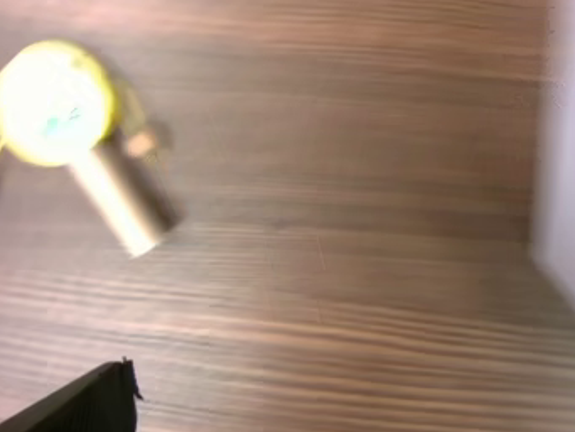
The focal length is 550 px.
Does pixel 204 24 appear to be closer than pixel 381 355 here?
Yes

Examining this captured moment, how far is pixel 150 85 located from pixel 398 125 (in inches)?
4.50

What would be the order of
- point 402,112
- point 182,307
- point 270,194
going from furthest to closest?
point 182,307 > point 270,194 > point 402,112

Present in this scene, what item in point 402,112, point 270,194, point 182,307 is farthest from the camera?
point 182,307

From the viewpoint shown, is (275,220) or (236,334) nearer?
(275,220)

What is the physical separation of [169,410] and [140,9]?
208mm

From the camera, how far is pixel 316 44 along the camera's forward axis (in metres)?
0.243

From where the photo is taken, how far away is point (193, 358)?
0.302 meters

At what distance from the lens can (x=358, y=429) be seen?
11.95 inches

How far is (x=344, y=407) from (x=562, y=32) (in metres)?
0.220

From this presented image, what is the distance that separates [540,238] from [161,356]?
0.205 m

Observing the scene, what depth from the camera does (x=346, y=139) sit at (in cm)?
25.4

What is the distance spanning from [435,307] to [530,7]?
15.1cm

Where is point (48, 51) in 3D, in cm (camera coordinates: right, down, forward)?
(-10.3, -7.2, 25.4)

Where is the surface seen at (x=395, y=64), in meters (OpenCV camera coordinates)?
(0.049, -0.068, 0.240)

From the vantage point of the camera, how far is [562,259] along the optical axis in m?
0.256

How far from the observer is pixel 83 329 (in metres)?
0.305

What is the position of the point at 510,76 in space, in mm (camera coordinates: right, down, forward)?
(101, -63, 234)

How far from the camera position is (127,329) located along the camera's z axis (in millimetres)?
301

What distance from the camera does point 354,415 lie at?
0.988 feet

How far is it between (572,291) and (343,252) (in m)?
0.117

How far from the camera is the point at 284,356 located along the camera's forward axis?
29.5 cm
